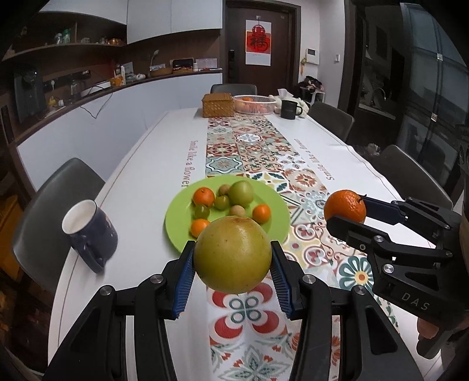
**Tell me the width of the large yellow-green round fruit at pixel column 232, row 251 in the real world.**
4.5cm.

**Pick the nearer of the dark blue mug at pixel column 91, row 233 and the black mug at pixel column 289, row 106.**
The dark blue mug.

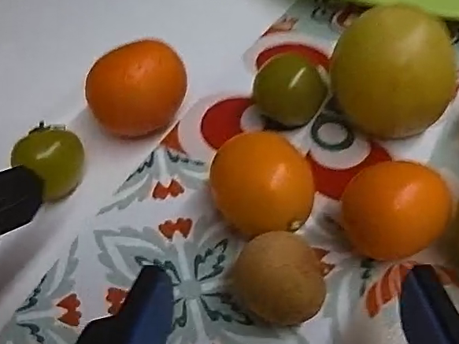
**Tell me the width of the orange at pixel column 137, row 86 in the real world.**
4.1cm.

